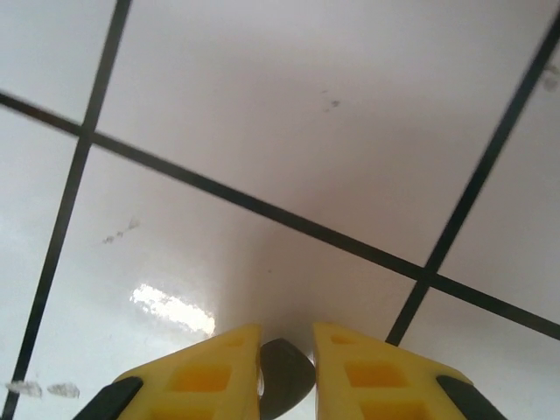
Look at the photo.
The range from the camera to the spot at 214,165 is 9 cm.
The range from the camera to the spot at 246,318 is 10 cm.
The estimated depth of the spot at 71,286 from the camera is 10 cm.
